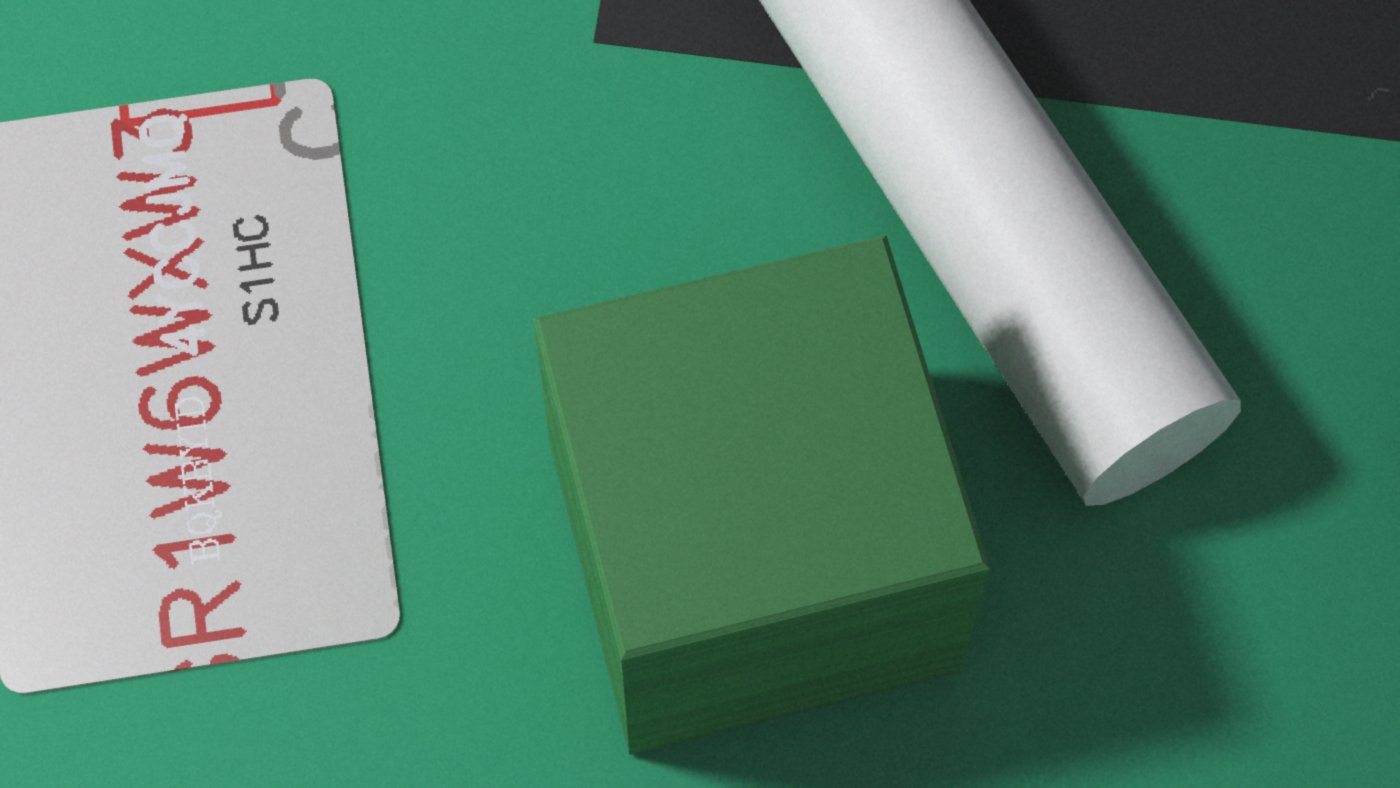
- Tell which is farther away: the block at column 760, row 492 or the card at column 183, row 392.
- the card
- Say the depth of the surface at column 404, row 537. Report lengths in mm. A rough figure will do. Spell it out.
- four hundred millimetres
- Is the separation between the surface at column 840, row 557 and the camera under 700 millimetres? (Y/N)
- Y
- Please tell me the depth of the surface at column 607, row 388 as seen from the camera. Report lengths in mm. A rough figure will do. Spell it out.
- three hundred fifty-nine millimetres
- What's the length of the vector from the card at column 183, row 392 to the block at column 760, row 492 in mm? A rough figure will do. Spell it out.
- ninety-six millimetres
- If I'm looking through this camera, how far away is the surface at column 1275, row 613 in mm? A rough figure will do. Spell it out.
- three hundred ninety-six millimetres
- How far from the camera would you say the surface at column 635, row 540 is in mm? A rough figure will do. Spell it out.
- three hundred fifty-two millimetres
